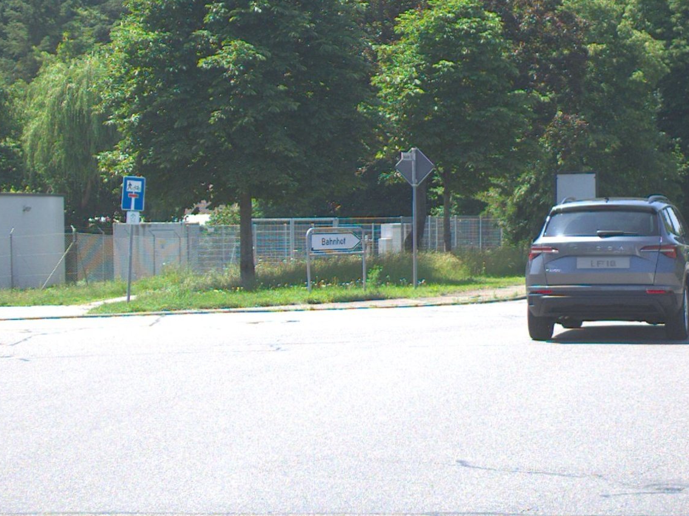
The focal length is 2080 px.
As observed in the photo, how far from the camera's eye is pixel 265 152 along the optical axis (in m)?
45.8

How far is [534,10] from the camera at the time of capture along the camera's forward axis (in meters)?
53.7

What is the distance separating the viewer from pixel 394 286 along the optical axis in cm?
3994

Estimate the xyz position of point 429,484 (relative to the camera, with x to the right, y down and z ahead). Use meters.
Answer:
(0.46, 1.24, 11.41)

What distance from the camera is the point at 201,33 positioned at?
45.6m

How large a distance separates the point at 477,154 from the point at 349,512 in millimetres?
39857

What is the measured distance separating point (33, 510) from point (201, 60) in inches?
1391

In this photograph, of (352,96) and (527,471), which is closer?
(527,471)

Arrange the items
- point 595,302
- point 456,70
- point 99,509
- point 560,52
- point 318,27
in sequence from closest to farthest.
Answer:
point 99,509, point 595,302, point 318,27, point 456,70, point 560,52

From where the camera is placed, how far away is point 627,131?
68.8m

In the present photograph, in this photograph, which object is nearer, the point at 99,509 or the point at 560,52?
the point at 99,509

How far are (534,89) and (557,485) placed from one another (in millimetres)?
40517

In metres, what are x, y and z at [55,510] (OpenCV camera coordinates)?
(-1.49, 1.29, 10.68)

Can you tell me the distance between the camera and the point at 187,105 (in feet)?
150

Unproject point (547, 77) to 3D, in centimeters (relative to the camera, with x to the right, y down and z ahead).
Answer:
(533, -470, 5447)

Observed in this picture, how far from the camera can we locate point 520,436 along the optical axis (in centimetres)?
1361

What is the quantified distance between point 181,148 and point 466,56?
8.84 metres

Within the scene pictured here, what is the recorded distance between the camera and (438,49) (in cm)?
5106

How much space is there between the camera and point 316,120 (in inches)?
1819

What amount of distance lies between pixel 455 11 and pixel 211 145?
8.21 m

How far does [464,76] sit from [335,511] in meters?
39.9

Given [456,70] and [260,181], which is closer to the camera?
[260,181]

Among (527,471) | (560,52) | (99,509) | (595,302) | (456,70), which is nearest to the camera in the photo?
(99,509)
